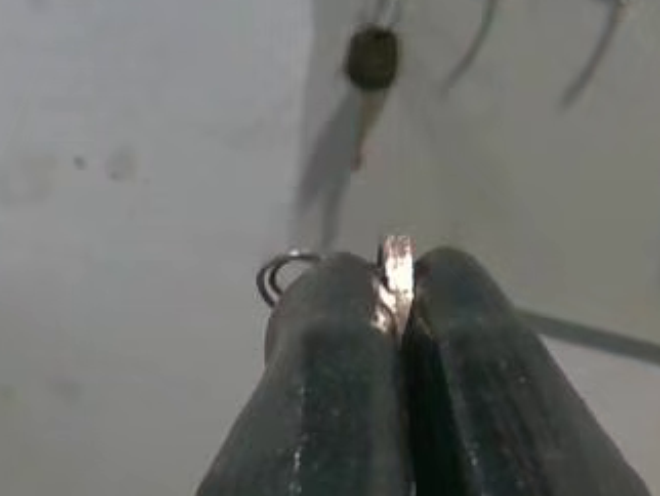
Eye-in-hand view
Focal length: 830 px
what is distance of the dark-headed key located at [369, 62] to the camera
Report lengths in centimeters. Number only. 43.2
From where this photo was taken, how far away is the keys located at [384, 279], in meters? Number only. 0.090
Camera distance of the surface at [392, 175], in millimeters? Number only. 462
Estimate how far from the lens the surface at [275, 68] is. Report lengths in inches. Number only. 19.3
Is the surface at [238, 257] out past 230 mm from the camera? Yep.
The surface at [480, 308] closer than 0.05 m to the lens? Nope.
